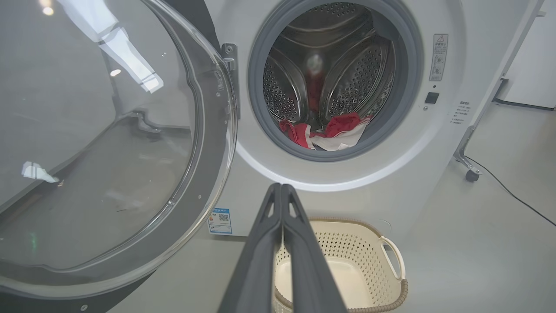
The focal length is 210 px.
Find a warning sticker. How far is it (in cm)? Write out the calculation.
Pixel: (439, 56)
Edges: (436, 80), (441, 34)
Size in pixels = √((441 − 436)² + (80 − 34)²) = 46 px
Physical size ≈ 7.2 cm
Distance from the camera = focal length × physical size ÷ size in pixels = 210 × 7.2 ÷ 46 = 32.9 cm
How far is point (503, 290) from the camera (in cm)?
57.8
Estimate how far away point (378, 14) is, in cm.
34.1
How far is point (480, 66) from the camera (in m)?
0.335
